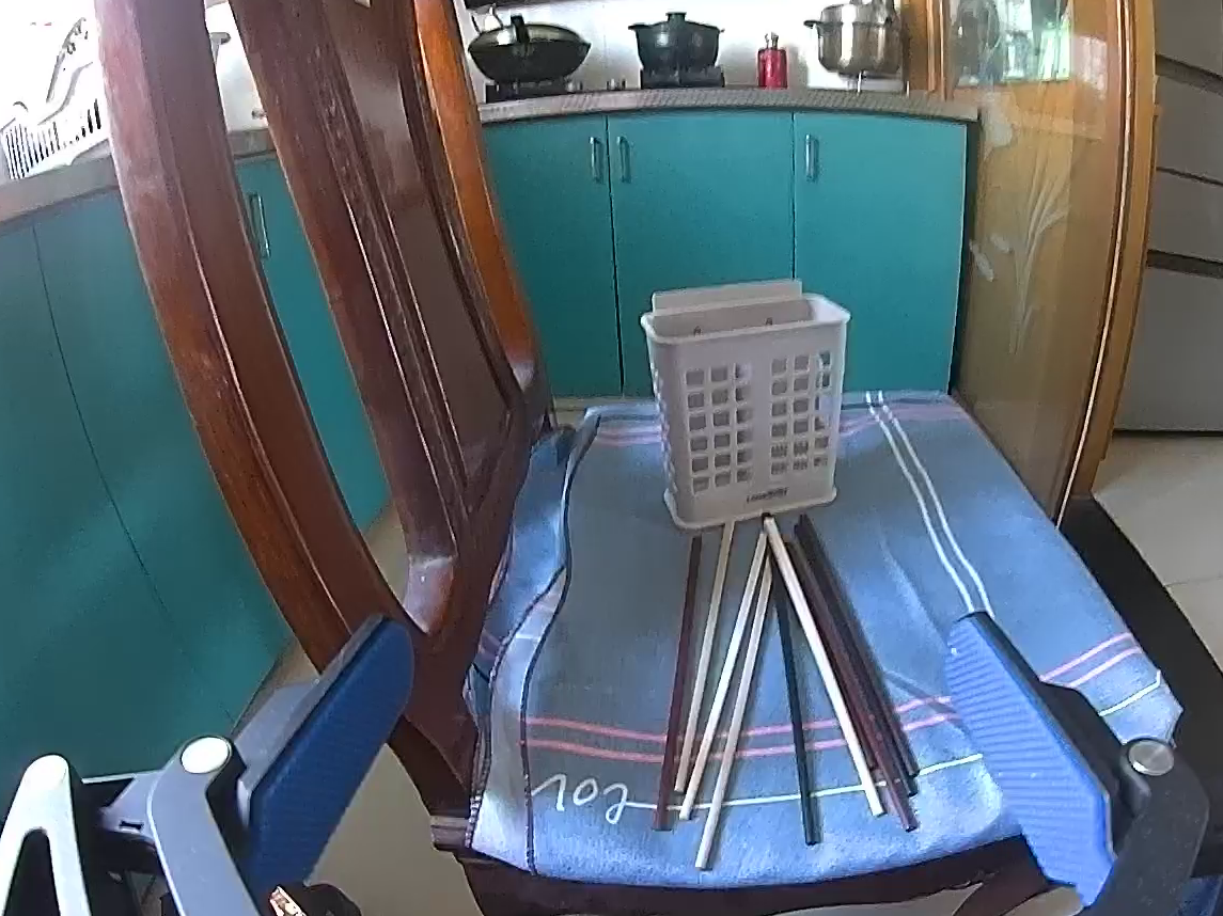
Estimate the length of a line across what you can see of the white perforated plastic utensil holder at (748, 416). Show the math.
Real span ≈ 14.3 cm
Edge pixels: (661, 414), (841, 388)
Span in pixels = √((841 − 661)² + (414 − 388)²) = 182 px
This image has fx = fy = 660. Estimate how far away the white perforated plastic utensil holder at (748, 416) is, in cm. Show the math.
Depth = focal length × real span / span in pixels = 660 × 14.3 / 182 = 51.9 cm
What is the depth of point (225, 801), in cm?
6.0
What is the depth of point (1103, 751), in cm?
6.7
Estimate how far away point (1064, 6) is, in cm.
85.7
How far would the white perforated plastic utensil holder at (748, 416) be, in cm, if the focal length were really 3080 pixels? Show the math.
Depth = focal length × real span / span in pixels = 3080 × 14.3 / 182 = 242.0 cm
